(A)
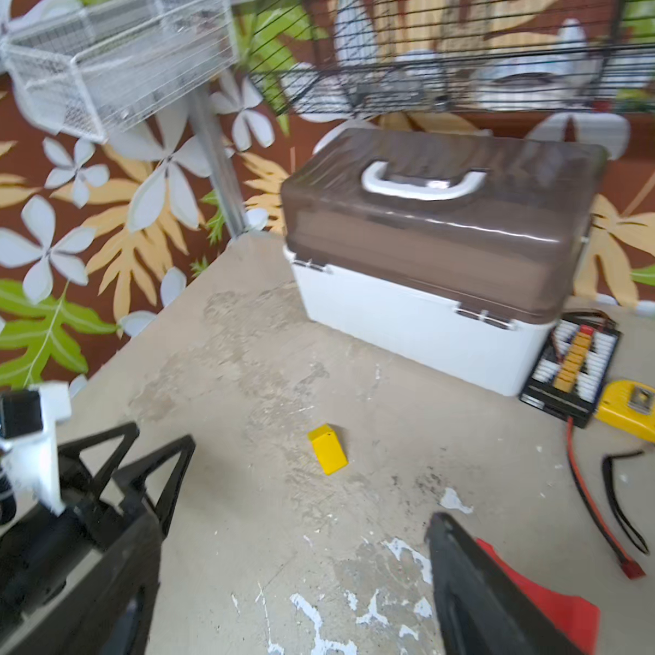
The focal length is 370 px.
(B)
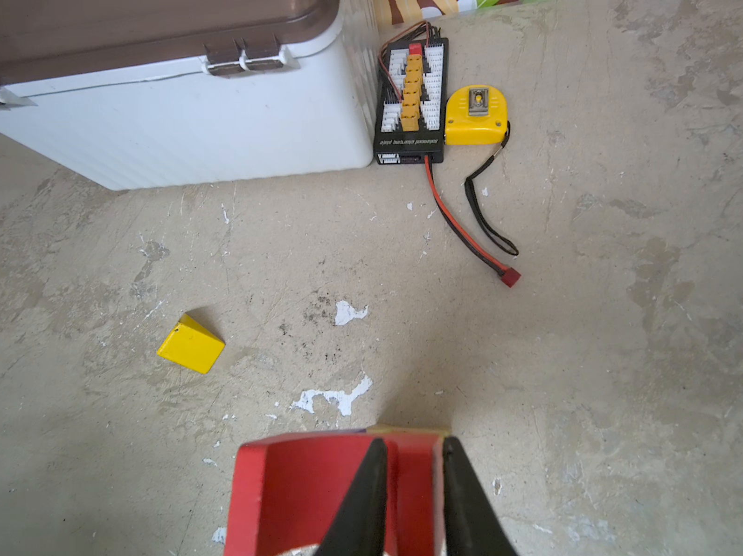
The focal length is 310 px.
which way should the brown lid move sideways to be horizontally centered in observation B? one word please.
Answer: right
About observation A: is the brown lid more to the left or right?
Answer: right
